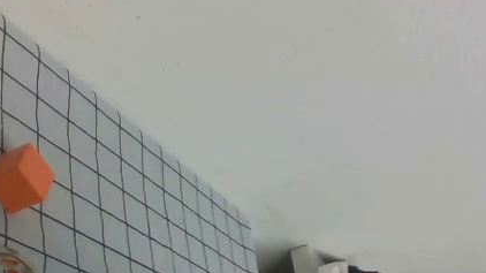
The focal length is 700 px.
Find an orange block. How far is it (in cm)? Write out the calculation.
Pixel: (19, 179)
Endpoints: (2, 156), (37, 202)
Apparent size = √((37 - 2)² + (202 - 156)²) = 58 px
Physical size ≈ 4.5 cm
Depth = focal length × physical size / apparent size = 700 × 4.5 / 58 = 54.3 cm
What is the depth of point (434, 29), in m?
0.705
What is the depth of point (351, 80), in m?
0.769
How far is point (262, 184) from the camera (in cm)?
96.6
